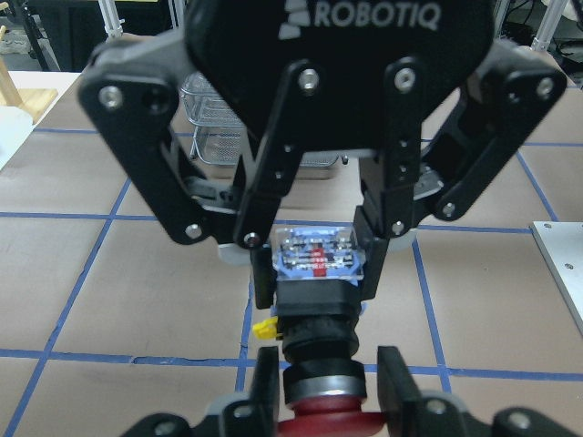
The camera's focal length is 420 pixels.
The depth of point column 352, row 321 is 16.9 centimeters.
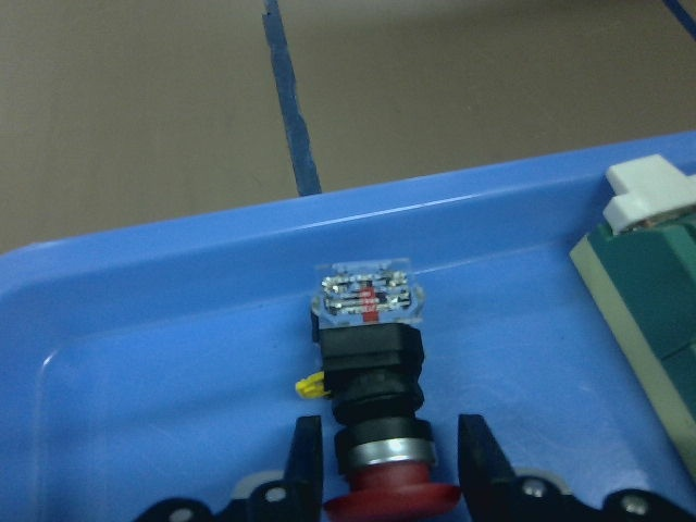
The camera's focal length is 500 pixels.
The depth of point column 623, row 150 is 19.4 centimeters.
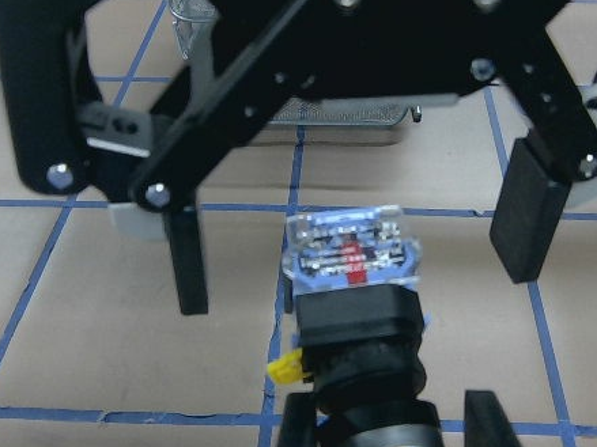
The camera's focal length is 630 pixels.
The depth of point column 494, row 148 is 73.5 centimeters.
